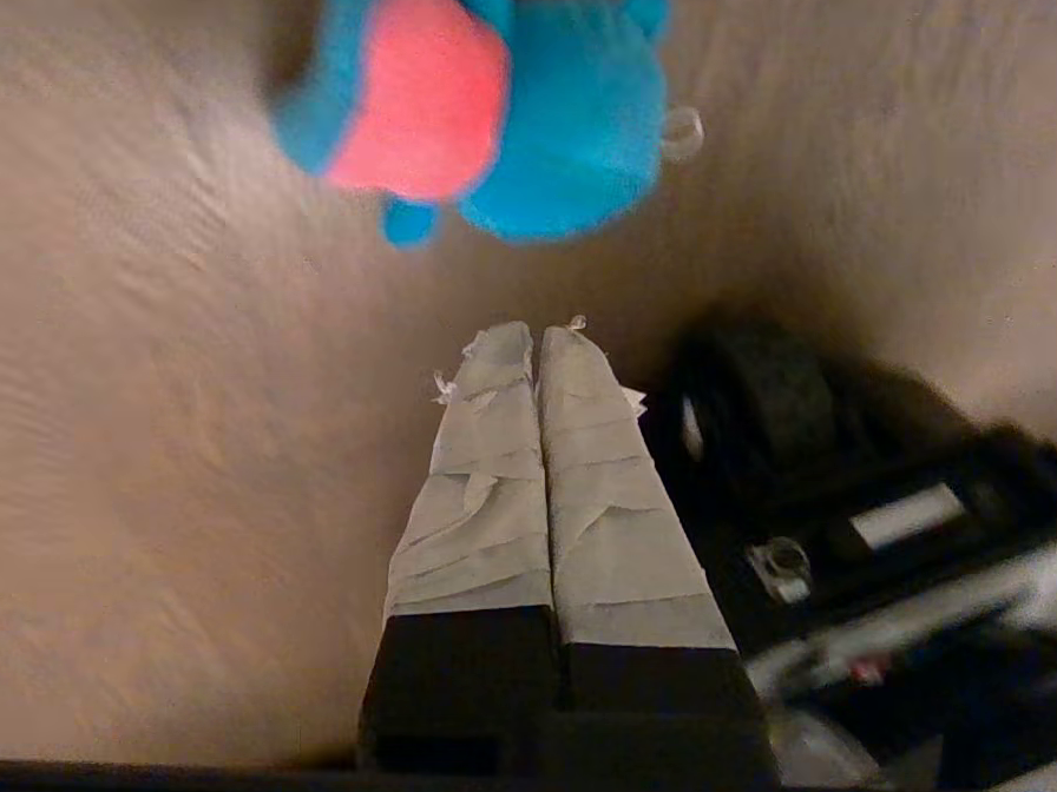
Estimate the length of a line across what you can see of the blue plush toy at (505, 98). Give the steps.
Real size ≈ 16.9 cm
Endpoints: (281, 98), (664, 98)
Size in pixels = 664 - 281 = 383 px
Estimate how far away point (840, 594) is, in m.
0.418
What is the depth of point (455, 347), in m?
0.513
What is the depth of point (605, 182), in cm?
32.9
